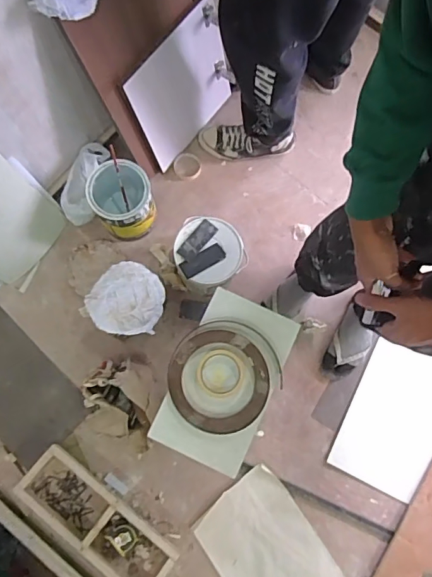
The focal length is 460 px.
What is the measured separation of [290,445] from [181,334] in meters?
0.435

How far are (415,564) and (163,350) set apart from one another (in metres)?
0.874

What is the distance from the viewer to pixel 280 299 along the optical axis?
51.65 inches

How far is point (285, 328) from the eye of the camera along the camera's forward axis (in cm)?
100.2

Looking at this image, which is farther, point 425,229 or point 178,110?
point 178,110

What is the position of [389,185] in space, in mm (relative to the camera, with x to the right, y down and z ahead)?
(206, -122, 546)

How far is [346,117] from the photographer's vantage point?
1478mm

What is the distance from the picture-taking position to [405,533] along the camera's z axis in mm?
1227

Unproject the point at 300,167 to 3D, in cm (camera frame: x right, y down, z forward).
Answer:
(26.3, -37.7, 143.7)

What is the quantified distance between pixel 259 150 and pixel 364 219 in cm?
87.4

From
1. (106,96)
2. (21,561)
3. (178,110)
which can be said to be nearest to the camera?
(106,96)

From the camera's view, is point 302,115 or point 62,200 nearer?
point 62,200

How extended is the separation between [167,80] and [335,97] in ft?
1.984

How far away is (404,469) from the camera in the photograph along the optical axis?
4.192ft

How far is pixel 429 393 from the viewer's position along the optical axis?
134.7cm

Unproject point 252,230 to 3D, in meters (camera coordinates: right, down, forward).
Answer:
(0.112, -0.175, 1.397)

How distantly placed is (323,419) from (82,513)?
0.691 meters

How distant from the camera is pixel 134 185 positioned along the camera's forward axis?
1328 millimetres

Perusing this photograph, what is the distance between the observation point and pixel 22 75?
0.997 meters

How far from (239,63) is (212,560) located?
126.4 centimetres

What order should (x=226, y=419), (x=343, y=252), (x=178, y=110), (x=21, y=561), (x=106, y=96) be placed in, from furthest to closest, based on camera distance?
(x=21, y=561)
(x=178, y=110)
(x=106, y=96)
(x=226, y=419)
(x=343, y=252)

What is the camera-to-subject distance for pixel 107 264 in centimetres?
136.3

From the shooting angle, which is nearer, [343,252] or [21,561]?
[343,252]
